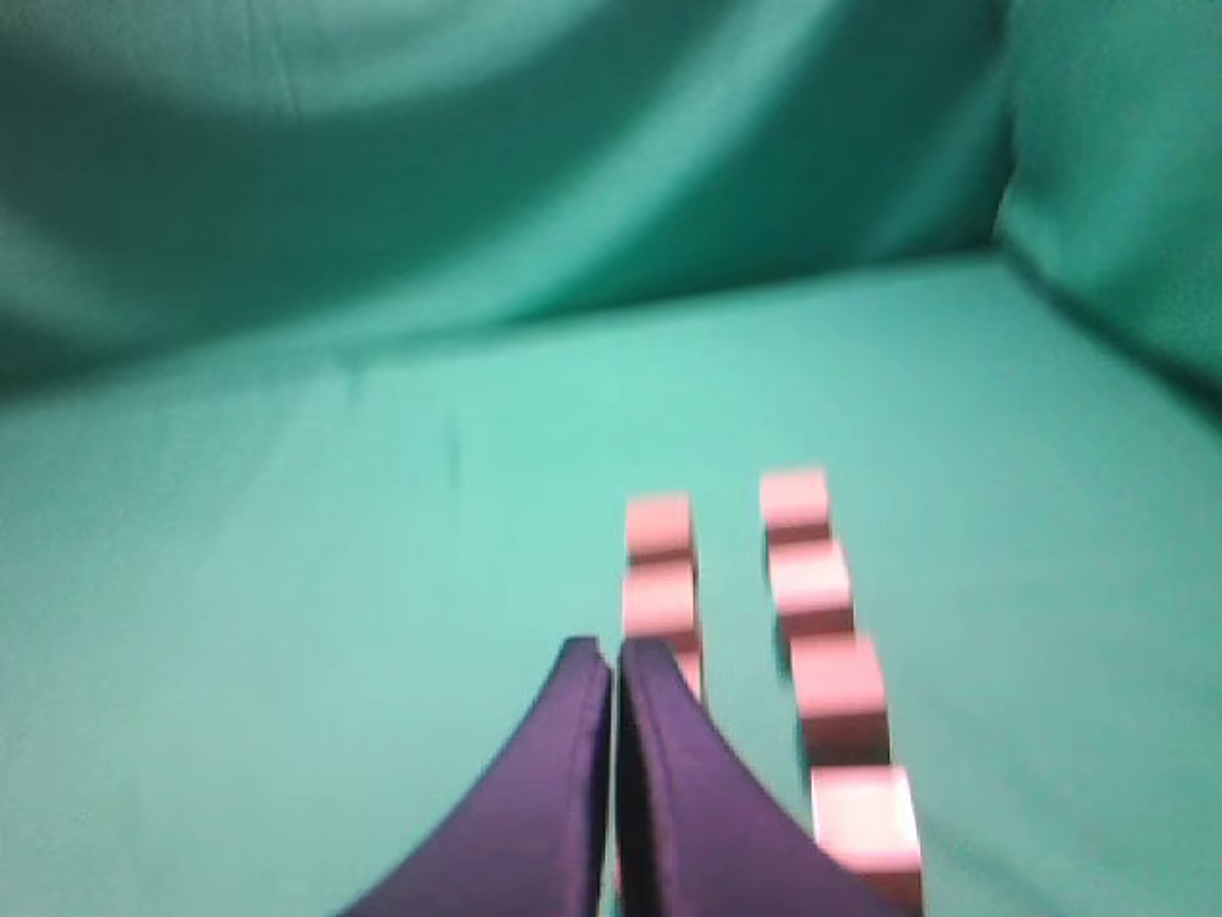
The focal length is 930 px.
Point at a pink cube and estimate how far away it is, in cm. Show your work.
Location: (808, 572)
Opposite edges: (771, 594), (851, 583)
Size in the image = sqrt((851 - 771)**2 + (594 - 583)**2) = 81 px
Physical size ~ 3.1 cm
Distance = focal length * physical size / size in the image = 930 * 3.1 / 81 = 35.6 cm
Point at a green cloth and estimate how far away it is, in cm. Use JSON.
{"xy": [1114, 199], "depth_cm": 51.6}
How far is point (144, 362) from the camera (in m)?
0.765
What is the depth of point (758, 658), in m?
0.381
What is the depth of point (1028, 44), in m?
0.580
